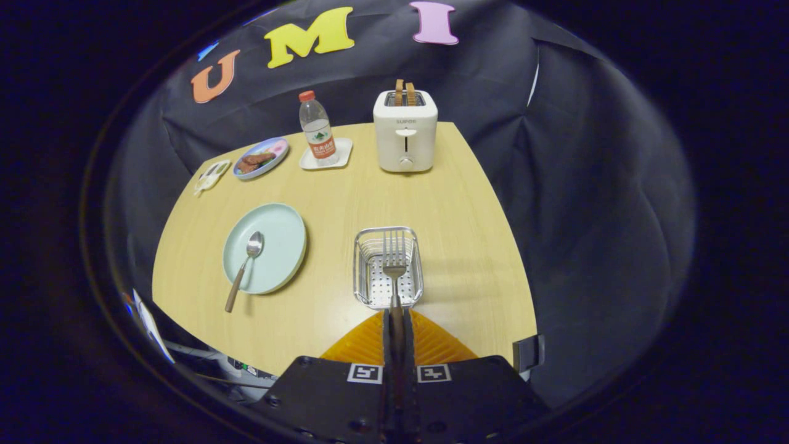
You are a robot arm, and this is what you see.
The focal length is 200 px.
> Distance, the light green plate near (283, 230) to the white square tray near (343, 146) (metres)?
0.319 m.
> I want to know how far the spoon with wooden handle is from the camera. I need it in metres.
0.318 m.
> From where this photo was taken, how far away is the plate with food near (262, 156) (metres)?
0.465 m.
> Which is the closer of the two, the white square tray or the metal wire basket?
The metal wire basket.
